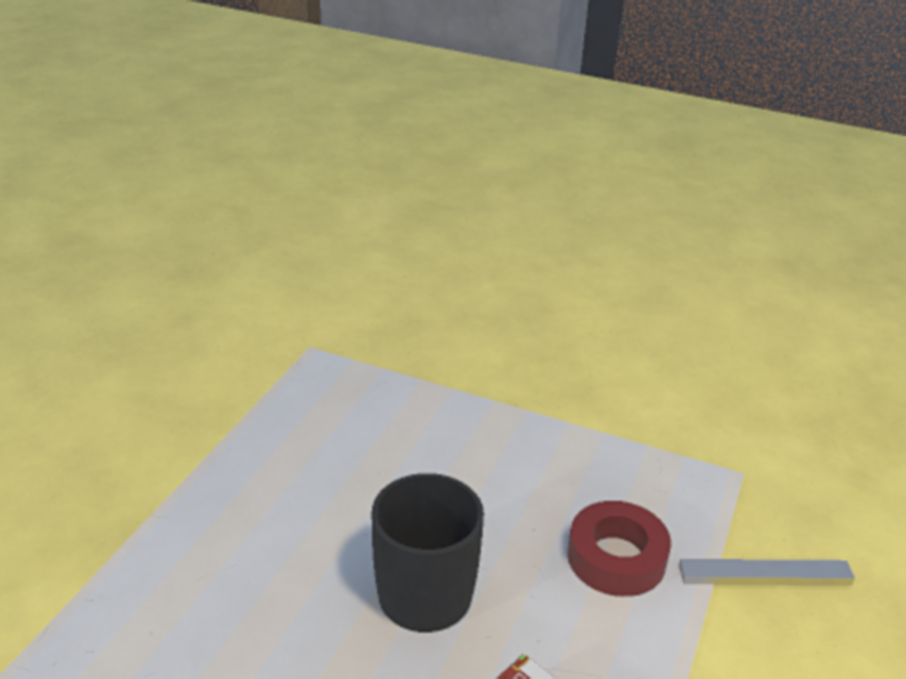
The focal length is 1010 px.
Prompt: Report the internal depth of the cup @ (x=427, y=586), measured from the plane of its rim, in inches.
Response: 2.5 in

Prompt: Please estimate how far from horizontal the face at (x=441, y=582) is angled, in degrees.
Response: 88°

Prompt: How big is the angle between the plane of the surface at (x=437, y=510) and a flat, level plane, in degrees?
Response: 89°

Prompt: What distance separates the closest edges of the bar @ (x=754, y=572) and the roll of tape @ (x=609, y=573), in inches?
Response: 0.3 in

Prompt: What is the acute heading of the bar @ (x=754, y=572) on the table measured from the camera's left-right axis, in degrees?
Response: 1°

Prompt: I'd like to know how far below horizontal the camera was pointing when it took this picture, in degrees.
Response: 35°

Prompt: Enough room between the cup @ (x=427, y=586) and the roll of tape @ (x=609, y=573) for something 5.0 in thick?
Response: no

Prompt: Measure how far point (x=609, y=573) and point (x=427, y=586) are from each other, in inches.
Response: 4.3 in

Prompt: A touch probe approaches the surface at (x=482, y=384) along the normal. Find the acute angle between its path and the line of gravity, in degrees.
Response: 1°

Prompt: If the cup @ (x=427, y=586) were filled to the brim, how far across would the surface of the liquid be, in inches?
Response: 2.1 in

